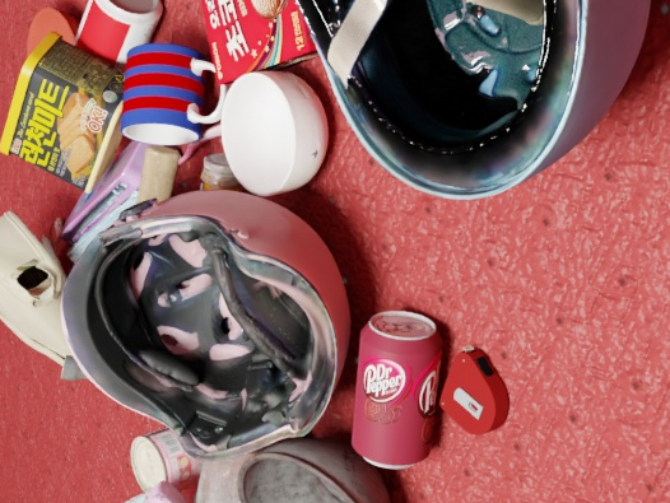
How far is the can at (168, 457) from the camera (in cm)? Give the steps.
Opposite edges: (135, 478), (197, 461)
Actual size ≈ 6.7 cm
Apparent size = sqrt((197 - 135)^2 + (478 - 461)^2) = 64 px
Focal length ≈ 1170 px
Distance = focal length * actual size / apparent size = 1170 * 6.7 / 64 = 122.5 cm
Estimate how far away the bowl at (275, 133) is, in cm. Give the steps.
Opposite edges: (274, 70), (274, 195)
Actual size ≈ 10.6 cm
Apparent size = 195 - 70 = 125 px
Distance = focal length * actual size / apparent size = 1170 * 10.6 / 125 = 99.2 cm
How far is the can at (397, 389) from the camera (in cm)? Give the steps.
Opposite edges: (405, 310), (391, 469)
Actual size ≈ 12.6 cm
Apparent size = sqrt((405 - 391)^2 + (469 - 310)^2) = 160 px
Distance = focal length * actual size / apparent size = 1170 * 12.6 / 160 = 92.1 cm
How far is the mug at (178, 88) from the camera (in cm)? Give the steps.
Opposite edges: (171, 43), (171, 146)
Actual size ≈ 9.4 cm
Apparent size = 146 - 43 = 103 px
Distance = focal length * actual size / apparent size = 1170 * 9.4 / 103 = 106.8 cm
